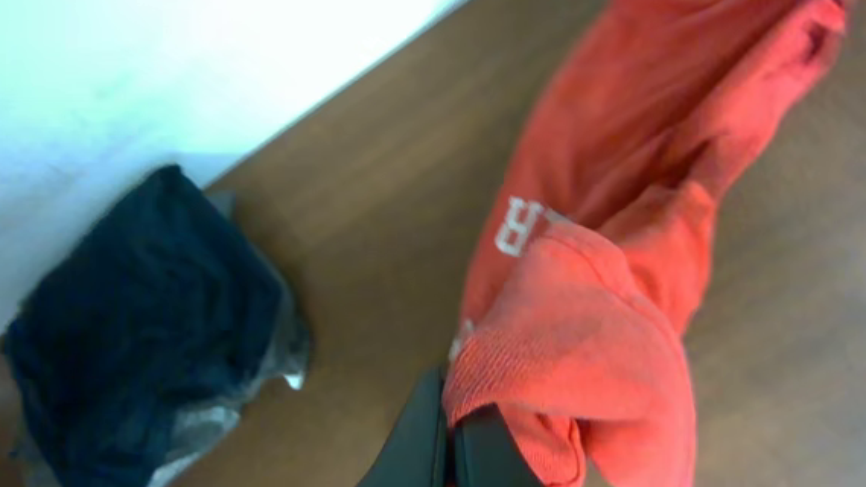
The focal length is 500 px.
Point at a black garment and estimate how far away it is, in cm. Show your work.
Location: (139, 335)
Endpoints: (34, 439), (241, 235)
Apparent size = sqrt((241 - 34)^2 + (439 - 235)^2) = 291 px
True size ≈ 27.1 cm
Distance = focal length * true size / apparent size = 500 * 27.1 / 291 = 46.6 cm
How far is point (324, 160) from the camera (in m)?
0.548
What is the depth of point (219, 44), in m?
0.445
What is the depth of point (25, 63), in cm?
37.3
